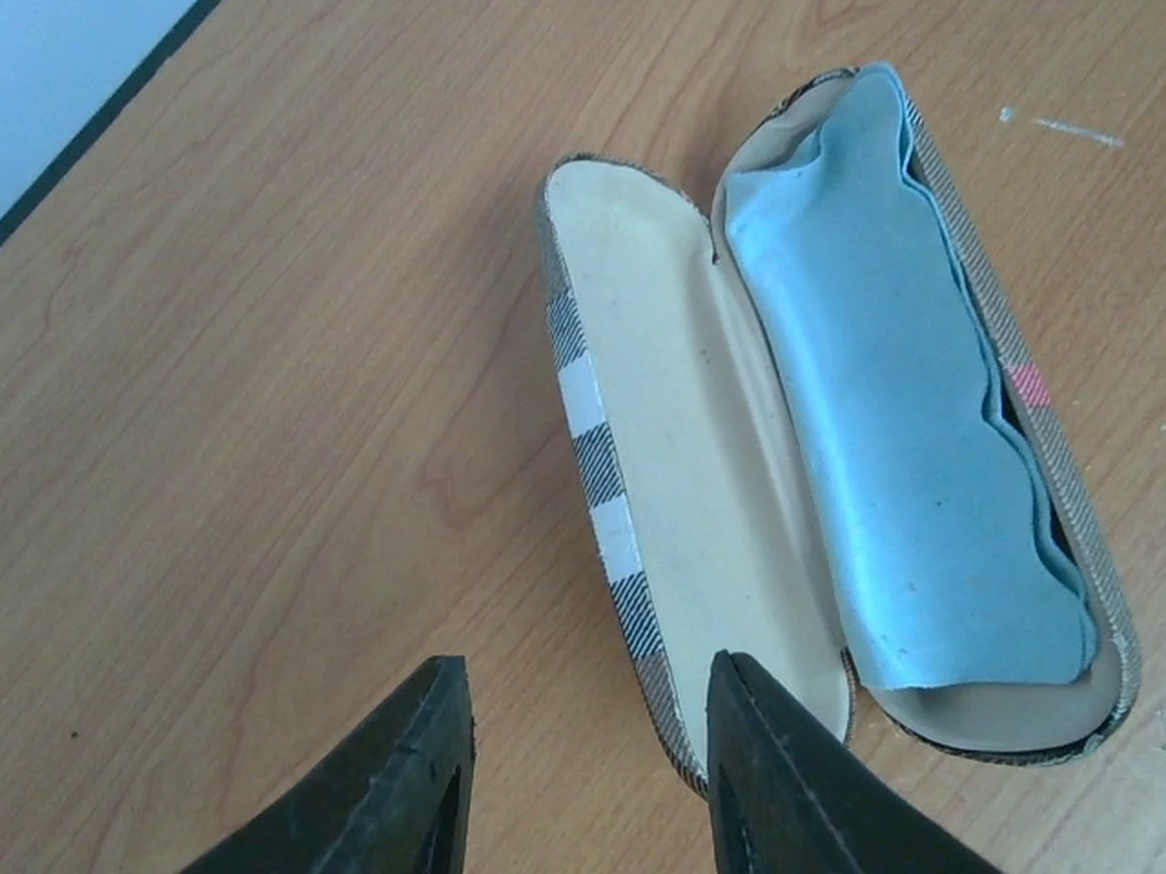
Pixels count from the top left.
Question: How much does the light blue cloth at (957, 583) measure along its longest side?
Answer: The object referred to as the light blue cloth at (957, 583) is roughly 0.134 m long.

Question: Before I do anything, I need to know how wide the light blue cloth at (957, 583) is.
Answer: Edge to edge, the light blue cloth at (957, 583) spans 0.048 m.

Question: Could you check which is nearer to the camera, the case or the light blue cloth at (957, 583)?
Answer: Between the case and the light blue cloth at (957, 583), the one that comes first in depth is the light blue cloth.

